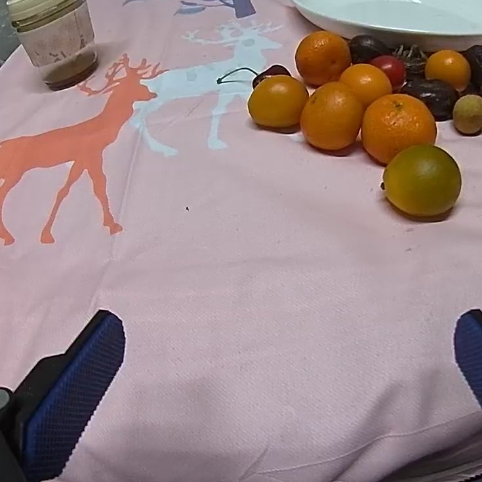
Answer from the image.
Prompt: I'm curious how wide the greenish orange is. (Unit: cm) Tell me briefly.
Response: The width of the greenish orange is 4.0 centimetres.

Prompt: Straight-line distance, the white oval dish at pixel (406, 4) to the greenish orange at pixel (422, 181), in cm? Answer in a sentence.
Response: The distance of the white oval dish from the greenish orange is about 33.1 centimetres.

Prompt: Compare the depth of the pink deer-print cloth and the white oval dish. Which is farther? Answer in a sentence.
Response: Comparing the pink deer-print cloth with the white oval dish, the object at greater depth is the white oval dish.

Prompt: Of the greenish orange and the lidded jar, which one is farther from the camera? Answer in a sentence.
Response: Between the greenish orange and the lidded jar, the one that lies farther from the camera is the lidded jar.

